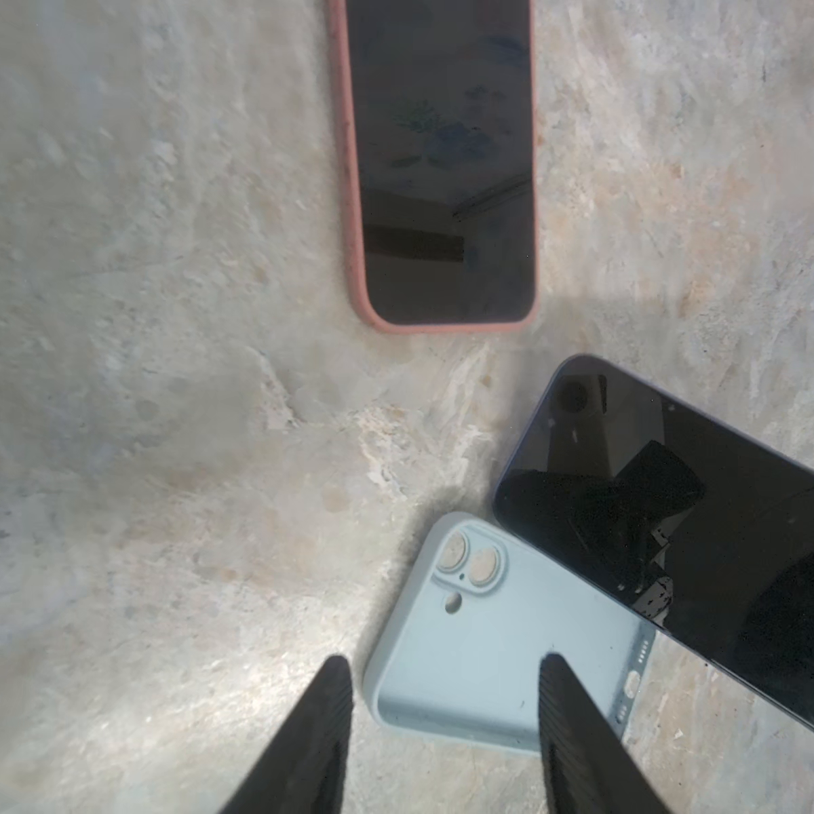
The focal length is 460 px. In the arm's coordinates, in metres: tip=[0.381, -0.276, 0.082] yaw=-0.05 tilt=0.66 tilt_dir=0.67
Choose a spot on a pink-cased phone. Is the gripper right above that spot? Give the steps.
Pink-cased phone: at (340, 63)
Spot straight below the gripper: (336, 571)
Gap right in the image ≈ -0.002 m
Gap up in the image ≈ 0.145 m
Image right, in the arm's axes = (cos(yaw), sin(yaw)) = (cos(-0.05), sin(-0.05)) = (0.999, -0.050)
Image up, in the arm's axes = (-sin(yaw), cos(yaw)) = (0.050, 0.999)
Move = gap right * image right + gap up * image up = -0.002 * (0.999, -0.050) + 0.145 * (0.050, 0.999) = (0.005, 0.145) m
New position = tip + move = (0.381, -0.276) + (0.005, 0.145) = (0.386, -0.131) m
Distance to move = sqrt(0.005^2 + 0.145^2) = 0.145 m
Lined up (within 0.02 m)? 0.145 >= 0.02, so no
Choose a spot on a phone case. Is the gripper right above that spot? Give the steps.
Phone case: at (471, 634)
Spot straight below the gripper: (336, 571)
Gap right in the image ≈ 0.056 m
Gap up in the image ≈ -0.035 m
Image right, in the arm's axes = (cos(yaw), sin(yaw)) = (cos(-0.05), sin(-0.05)) = (0.999, -0.050)
Image up, in the arm's axes = (-sin(yaw), cos(yaw)) = (0.050, 0.999)
Move = gap right * image right + gap up * image up = 0.056 * (0.999, -0.050) + (-0.035) * (0.050, 0.999) = (0.054, -0.038) m
New position = tip + move = (0.381, -0.276) + (0.054, -0.038) = (0.435, -0.314) m
Distance to move = sqrt(0.054^2 + (-0.038)^2) = 0.066 m
Lined up (within 0.02 m)? 0.066 >= 0.02, so no
